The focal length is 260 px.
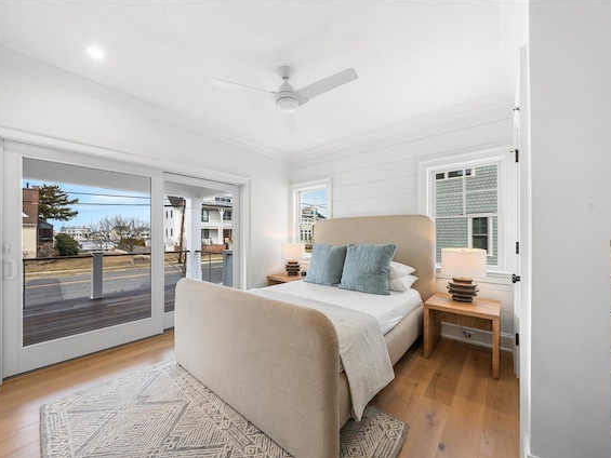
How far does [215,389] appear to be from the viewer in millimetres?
1924

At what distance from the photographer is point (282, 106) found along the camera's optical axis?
2.22 metres

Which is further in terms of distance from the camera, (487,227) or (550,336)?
(487,227)

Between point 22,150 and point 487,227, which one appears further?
point 487,227

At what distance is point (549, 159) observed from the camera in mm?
1162

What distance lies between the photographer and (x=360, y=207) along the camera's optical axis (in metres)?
3.77

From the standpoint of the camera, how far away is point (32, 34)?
1.91m

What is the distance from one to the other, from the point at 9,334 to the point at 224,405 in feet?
6.43

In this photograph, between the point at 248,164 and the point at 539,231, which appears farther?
the point at 248,164

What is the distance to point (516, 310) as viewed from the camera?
7.38ft

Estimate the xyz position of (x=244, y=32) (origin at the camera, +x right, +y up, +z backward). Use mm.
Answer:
(-431, 1402, -1868)

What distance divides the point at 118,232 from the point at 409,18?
131 inches

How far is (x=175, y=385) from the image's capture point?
2102 mm

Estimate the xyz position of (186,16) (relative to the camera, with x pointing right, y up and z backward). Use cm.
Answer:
(-79, 141, -173)

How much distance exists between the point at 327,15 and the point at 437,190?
2339mm

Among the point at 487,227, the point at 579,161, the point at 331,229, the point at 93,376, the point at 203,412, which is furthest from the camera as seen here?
the point at 331,229

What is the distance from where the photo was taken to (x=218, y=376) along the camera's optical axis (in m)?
1.88

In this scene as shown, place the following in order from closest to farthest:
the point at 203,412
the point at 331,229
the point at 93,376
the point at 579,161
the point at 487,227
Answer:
the point at 579,161
the point at 203,412
the point at 93,376
the point at 487,227
the point at 331,229

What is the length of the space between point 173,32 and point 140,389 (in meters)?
2.68

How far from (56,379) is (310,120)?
356cm

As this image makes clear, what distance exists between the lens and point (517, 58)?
2051mm

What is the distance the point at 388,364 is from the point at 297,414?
792 millimetres

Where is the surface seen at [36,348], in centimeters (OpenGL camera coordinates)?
(-237, -105, -233)
